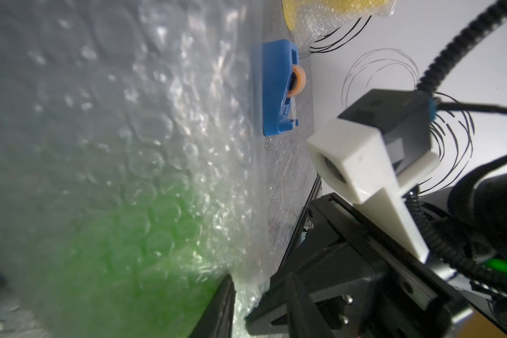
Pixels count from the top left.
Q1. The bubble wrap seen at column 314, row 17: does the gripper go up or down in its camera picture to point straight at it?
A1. up

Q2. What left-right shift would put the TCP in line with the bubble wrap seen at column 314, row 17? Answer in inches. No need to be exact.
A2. right by 4 inches

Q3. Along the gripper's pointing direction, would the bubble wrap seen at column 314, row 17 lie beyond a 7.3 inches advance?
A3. yes

